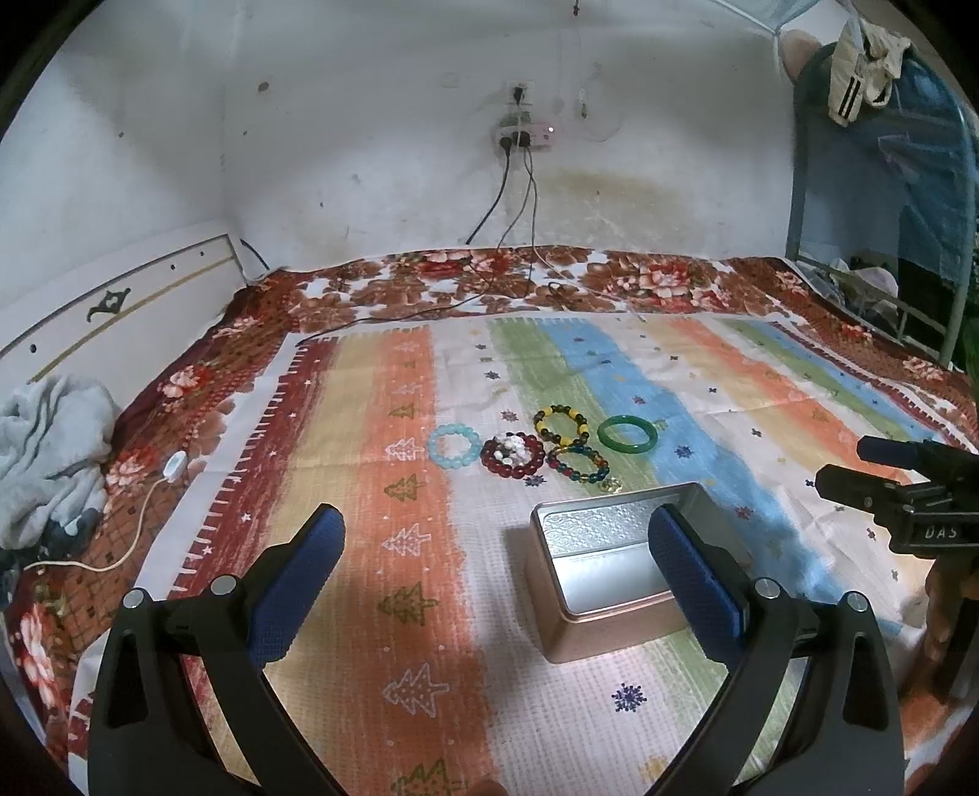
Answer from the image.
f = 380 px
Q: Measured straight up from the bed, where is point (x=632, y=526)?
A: approximately 1.2 inches
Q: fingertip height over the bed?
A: approximately 6.3 inches
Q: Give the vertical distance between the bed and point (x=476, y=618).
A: approximately 0.0 inches
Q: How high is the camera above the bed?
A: approximately 10.1 inches
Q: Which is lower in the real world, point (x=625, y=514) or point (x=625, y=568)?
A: point (x=625, y=568)
